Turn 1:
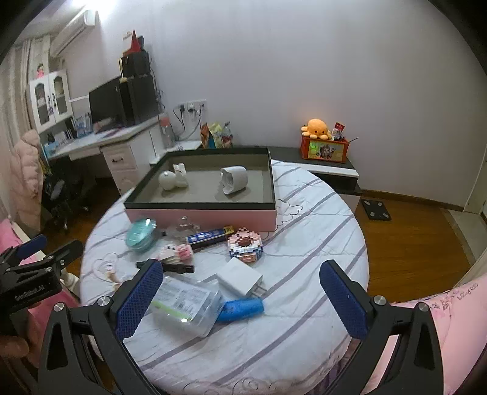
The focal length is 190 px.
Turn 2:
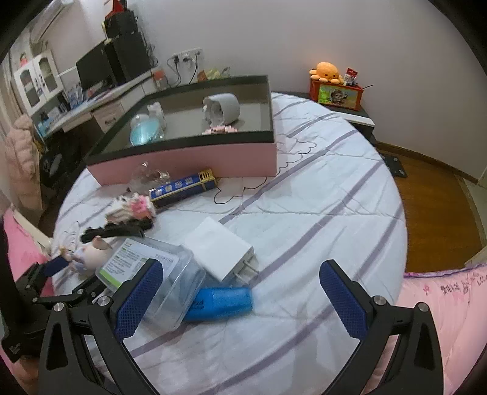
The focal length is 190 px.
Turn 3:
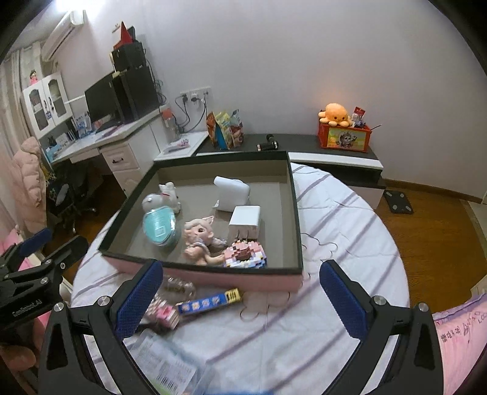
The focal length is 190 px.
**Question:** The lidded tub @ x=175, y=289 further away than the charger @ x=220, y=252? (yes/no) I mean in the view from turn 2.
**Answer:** No.

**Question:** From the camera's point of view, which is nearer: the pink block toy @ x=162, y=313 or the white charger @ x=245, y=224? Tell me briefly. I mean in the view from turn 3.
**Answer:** The pink block toy sits closer.

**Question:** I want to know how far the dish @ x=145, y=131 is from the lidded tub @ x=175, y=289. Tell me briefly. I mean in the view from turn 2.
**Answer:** About 24.9 cm, straight-line.

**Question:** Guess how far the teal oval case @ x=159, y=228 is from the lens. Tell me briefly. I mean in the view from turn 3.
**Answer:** Its depth is about 26.1 cm.

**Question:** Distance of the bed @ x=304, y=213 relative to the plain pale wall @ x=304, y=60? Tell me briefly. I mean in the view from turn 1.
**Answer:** My estimate is 125.4 cm.

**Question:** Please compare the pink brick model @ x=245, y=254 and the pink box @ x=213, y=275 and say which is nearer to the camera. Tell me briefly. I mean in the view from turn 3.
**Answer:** Closer: the pink box

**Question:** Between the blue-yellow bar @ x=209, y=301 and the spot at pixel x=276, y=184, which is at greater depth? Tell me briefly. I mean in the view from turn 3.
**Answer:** The spot at pixel x=276, y=184.

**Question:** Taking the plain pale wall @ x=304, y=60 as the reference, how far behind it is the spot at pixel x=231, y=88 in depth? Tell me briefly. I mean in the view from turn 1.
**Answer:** by 23.0 cm

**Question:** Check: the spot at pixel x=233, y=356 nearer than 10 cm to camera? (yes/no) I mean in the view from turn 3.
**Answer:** No.

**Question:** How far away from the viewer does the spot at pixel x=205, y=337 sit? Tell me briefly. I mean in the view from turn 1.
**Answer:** The depth is 18.4 cm.

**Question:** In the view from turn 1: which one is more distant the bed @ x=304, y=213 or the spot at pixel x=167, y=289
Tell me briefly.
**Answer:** the bed @ x=304, y=213

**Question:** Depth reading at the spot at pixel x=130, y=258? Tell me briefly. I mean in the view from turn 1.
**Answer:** Around 27.8 cm.

